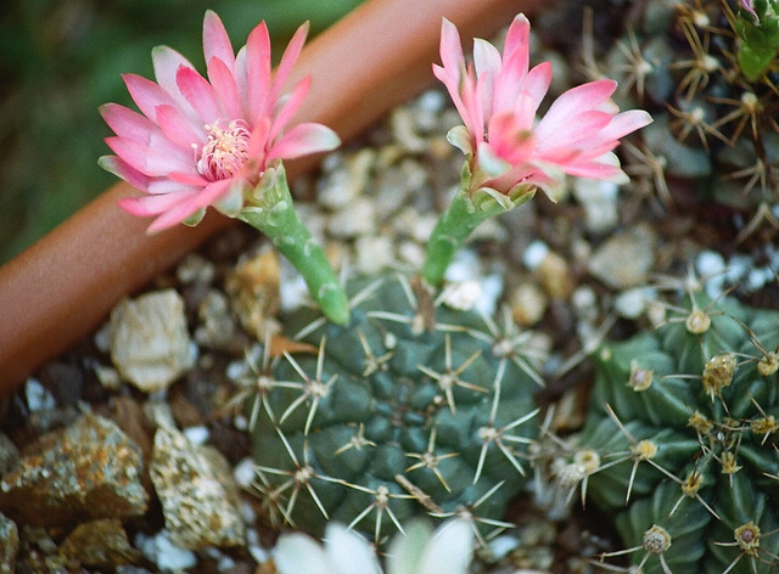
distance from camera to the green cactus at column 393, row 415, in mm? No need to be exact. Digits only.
224
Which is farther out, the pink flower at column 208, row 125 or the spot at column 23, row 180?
spot at column 23, row 180
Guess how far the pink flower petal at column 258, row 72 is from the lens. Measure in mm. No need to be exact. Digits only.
195
